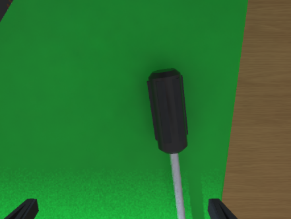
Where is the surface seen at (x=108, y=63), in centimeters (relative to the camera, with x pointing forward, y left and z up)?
(16.8, 2.6, 3.2)

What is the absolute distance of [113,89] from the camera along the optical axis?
17.3 cm

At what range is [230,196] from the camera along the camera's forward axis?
1064mm

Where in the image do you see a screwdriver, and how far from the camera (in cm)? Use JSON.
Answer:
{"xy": [170, 127], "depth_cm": 15.8}

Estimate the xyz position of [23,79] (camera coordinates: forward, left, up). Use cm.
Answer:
(17.0, 8.8, 2.2)

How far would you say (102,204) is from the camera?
19.9 cm

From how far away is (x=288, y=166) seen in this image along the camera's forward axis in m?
1.028

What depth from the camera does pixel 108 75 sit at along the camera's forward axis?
17.1 cm

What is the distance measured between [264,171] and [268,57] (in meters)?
0.472

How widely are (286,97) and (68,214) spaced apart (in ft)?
3.184

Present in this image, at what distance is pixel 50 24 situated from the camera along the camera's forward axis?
0.528 ft

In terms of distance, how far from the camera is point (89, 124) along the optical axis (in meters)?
0.180

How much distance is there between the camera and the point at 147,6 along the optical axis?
0.523ft

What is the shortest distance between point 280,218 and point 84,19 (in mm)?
1277
